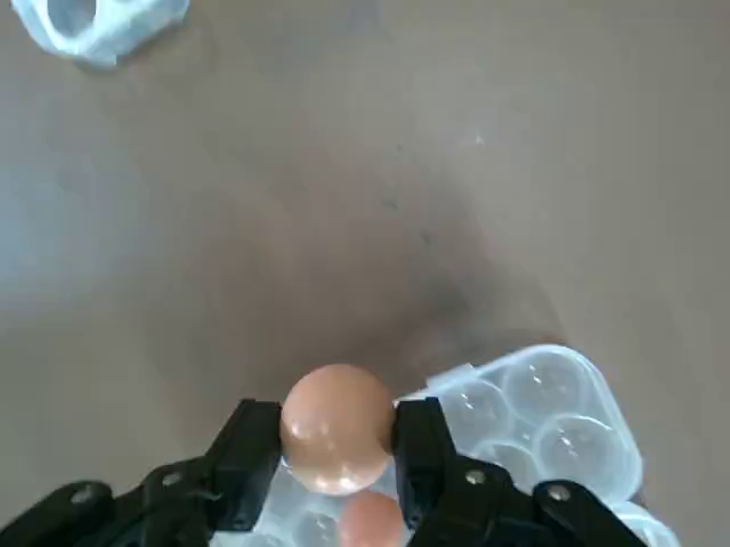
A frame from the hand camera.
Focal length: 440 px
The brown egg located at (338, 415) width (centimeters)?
3.1 centimeters
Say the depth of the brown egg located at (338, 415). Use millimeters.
123 millimeters
